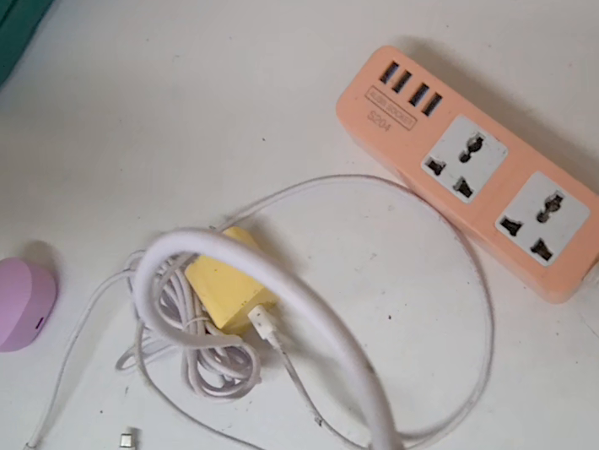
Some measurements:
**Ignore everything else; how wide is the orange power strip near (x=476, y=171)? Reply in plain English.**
The width across the orange power strip near (x=476, y=171) works out to 5.2 cm.

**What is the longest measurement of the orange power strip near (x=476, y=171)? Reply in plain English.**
From one end to the other, the orange power strip near (x=476, y=171) is roughly 15.6 cm.

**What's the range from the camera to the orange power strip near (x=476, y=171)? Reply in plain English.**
The distance between the lens and the orange power strip near (x=476, y=171) is 28.7 cm.

